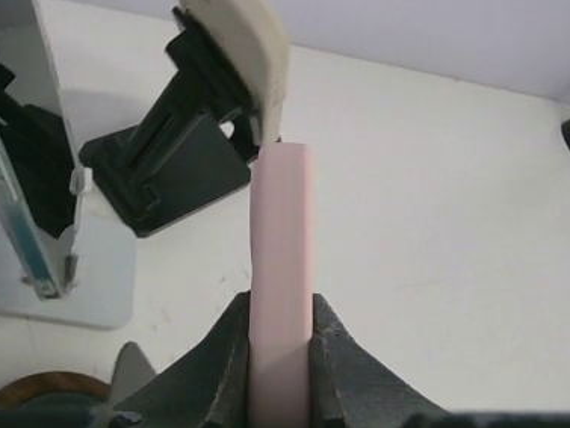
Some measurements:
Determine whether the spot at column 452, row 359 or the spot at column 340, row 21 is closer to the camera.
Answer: The spot at column 452, row 359.
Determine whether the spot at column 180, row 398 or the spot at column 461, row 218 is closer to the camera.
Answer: The spot at column 180, row 398.
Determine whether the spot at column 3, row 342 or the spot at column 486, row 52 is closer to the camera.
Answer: The spot at column 3, row 342.
